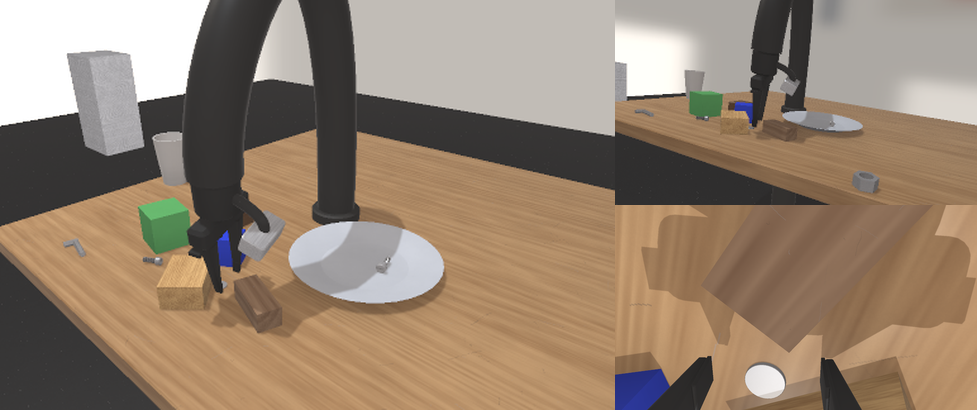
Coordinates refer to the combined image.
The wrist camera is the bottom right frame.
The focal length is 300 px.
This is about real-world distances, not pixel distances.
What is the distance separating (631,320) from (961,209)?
0.444 ft

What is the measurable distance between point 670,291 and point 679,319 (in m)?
0.013

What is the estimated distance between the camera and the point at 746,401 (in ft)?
0.466

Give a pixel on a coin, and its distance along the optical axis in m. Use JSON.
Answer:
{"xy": [765, 380], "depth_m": 0.133}

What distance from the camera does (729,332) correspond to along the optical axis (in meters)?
0.128

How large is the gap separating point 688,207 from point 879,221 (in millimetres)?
70

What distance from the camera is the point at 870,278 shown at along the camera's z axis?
0.109 meters

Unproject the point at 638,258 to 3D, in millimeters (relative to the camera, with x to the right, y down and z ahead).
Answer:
(-63, -20, 121)

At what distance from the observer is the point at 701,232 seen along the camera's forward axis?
11.2cm

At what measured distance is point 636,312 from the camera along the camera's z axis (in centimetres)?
13.1

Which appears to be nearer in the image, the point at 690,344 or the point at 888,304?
the point at 888,304

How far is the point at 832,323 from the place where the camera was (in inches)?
4.66

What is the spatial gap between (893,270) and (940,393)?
5.7 centimetres

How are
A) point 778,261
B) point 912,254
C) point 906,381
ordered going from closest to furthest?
point 778,261, point 912,254, point 906,381

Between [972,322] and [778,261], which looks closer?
[778,261]

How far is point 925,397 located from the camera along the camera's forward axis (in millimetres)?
125

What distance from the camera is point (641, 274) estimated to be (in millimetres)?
123

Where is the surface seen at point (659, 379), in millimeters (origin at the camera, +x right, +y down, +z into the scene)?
(-63, 33, 140)
